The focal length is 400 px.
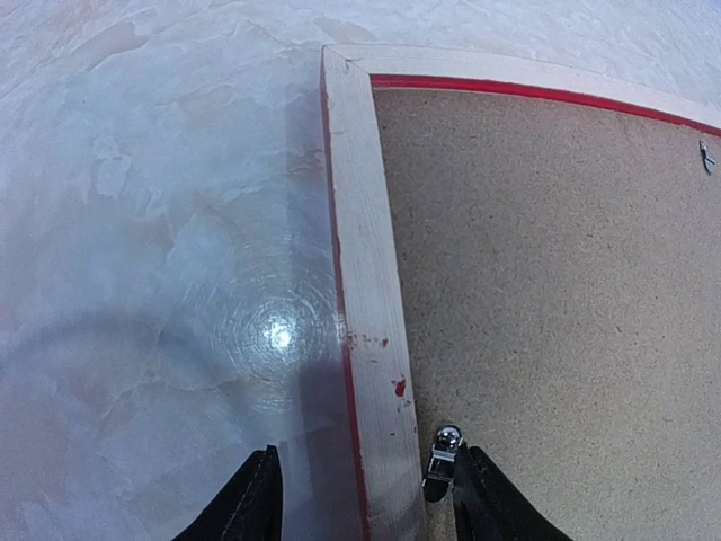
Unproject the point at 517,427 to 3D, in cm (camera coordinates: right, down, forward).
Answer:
(4.7, 4.7, 10.6)

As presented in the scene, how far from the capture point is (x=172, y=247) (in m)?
0.120

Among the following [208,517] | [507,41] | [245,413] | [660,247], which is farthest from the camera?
[507,41]

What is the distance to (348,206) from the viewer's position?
0.113 meters

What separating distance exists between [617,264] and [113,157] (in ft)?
0.625

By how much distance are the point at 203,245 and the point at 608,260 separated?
14.0 cm

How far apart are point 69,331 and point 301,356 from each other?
81 mm

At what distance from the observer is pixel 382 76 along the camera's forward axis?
0.427 feet

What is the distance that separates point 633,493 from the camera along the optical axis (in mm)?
103

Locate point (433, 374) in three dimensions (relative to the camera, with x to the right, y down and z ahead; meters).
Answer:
(0.020, 0.029, 0.108)

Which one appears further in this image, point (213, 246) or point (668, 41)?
point (668, 41)

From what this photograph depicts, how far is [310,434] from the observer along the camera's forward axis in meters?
0.110

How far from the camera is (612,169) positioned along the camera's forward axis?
0.135m

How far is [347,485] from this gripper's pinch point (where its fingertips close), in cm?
1.9

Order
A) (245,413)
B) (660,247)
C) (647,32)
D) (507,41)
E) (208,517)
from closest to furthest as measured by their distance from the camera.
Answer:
(208,517), (245,413), (660,247), (507,41), (647,32)

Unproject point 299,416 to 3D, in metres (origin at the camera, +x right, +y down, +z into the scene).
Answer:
(-0.018, 0.043, 0.111)

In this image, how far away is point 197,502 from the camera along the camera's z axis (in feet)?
0.328

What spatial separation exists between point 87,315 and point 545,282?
5.91 inches

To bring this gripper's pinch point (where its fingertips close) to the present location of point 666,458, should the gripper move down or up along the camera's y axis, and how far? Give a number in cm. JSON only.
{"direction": "down", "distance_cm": 2.0}

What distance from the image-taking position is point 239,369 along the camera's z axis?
4.44 inches

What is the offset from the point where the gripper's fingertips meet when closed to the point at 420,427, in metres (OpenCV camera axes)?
(0.015, -0.007, 0.010)

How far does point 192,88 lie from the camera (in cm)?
13.6

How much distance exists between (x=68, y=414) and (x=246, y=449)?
0.207 feet

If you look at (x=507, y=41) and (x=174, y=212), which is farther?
(x=507, y=41)

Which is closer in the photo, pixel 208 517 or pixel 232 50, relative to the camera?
pixel 208 517

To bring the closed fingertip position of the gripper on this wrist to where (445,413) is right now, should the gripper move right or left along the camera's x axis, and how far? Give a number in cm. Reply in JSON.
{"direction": "right", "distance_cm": 2.2}

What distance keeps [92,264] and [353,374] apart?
3.72 inches
